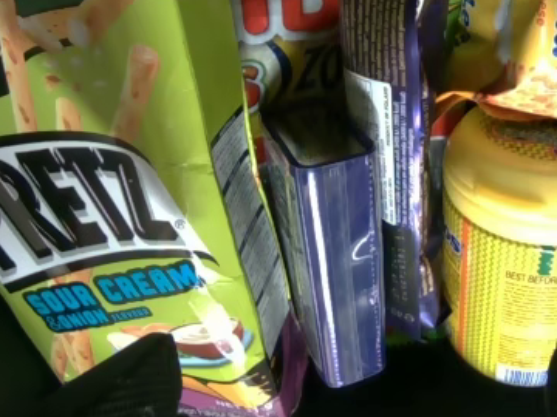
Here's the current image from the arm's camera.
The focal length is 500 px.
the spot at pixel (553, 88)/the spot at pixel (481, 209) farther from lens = spot at pixel (481, 209)
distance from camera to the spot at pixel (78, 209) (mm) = 117
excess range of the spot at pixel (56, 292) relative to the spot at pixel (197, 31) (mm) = 39
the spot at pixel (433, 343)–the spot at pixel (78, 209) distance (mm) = 129
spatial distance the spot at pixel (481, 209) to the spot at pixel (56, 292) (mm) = 109
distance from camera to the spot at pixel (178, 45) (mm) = 93
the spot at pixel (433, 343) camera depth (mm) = 181
